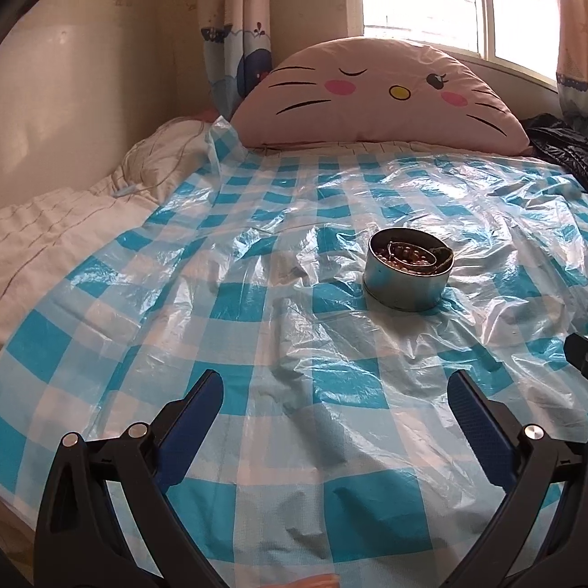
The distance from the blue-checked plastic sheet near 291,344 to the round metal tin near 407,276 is 0.13 m.
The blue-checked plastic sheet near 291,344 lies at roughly 0.25 m from the camera.
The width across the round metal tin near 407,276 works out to 0.09 m.
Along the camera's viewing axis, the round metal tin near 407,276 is 0.27 m out.
